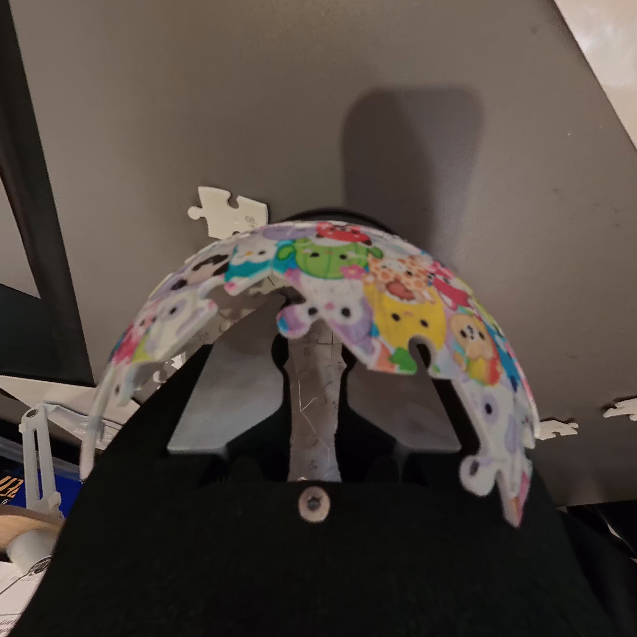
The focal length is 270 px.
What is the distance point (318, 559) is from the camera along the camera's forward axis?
0.140 ft

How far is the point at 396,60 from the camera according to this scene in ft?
0.273

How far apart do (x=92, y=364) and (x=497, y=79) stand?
33.4 centimetres

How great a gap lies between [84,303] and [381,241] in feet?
0.718

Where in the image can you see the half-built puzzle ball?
[406, 310]

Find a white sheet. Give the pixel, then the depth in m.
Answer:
[613,51], 0.076 m

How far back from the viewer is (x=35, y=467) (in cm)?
25.7

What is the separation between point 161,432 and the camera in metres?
0.065

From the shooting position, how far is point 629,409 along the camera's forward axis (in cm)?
18.4

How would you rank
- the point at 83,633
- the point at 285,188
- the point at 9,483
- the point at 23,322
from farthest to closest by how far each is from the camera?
the point at 9,483 > the point at 23,322 > the point at 285,188 > the point at 83,633

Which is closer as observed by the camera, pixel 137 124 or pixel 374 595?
pixel 374 595

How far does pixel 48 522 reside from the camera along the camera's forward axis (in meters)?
0.203

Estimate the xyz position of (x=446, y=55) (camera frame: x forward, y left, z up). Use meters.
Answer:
(0.081, -0.039, 0.079)

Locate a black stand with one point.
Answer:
[330, 215]

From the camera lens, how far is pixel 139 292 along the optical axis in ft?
0.566

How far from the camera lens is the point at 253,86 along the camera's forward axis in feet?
0.302

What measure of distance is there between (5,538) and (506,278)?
352mm

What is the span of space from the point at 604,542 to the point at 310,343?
0.446m

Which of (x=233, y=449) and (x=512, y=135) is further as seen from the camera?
(x=512, y=135)

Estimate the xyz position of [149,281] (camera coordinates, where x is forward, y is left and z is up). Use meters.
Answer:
(0.164, 0.104, 0.023)
